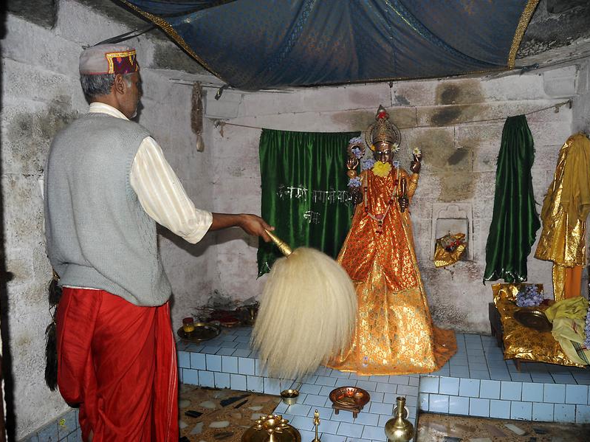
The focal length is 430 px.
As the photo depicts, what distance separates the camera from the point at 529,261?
515 centimetres

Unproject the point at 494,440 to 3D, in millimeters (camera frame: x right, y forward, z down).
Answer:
(1756, 3705, 1937)

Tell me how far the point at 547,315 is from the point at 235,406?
3.39 metres

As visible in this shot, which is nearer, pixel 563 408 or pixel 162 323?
pixel 162 323

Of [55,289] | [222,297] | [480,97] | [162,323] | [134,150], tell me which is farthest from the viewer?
[222,297]

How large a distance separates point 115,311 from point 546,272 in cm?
497

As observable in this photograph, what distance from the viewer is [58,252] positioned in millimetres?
2082

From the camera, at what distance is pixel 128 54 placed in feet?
7.19

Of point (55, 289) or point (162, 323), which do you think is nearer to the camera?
point (162, 323)

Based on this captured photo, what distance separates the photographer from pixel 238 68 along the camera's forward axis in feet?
13.5

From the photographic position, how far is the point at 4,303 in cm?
305

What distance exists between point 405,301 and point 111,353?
126 inches

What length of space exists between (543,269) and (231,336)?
12.7 ft

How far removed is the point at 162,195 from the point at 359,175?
3439 mm

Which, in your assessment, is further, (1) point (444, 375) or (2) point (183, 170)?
(2) point (183, 170)

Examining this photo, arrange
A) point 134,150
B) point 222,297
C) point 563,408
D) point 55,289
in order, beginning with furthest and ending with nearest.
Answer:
point 222,297 → point 563,408 → point 55,289 → point 134,150

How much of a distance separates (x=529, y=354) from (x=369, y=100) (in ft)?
11.4

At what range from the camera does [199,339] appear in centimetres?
492

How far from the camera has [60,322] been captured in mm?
2151

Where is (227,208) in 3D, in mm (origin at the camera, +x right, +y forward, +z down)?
(-978, 6156, -182)

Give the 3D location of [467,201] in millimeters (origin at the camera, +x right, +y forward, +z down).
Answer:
(2188, 5332, -243)

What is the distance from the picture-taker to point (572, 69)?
473 cm

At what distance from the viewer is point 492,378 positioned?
159 inches
